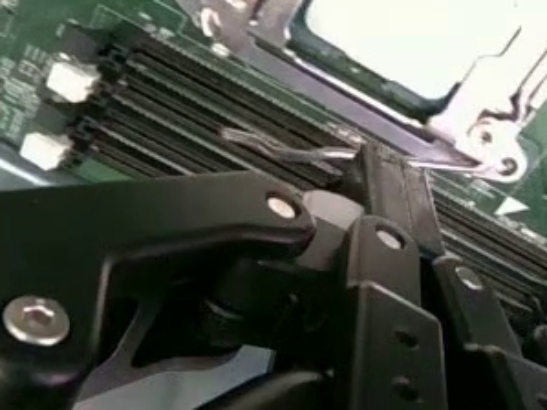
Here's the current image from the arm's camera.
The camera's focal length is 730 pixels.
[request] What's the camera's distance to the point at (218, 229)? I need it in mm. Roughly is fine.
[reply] About 103 mm
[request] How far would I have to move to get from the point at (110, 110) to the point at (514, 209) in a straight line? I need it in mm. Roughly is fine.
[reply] About 111 mm
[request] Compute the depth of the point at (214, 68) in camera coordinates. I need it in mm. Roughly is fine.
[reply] About 185 mm
